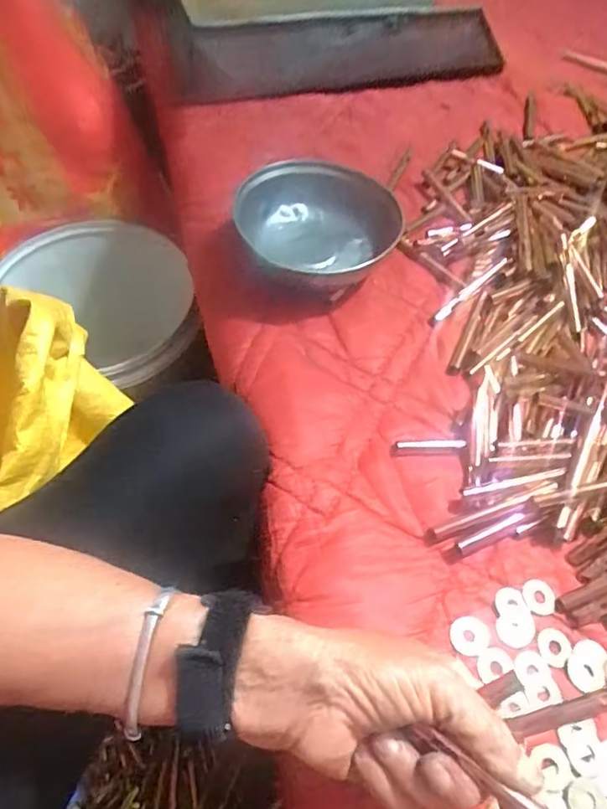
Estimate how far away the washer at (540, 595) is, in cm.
36.4
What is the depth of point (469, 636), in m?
0.346
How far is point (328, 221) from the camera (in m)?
0.471
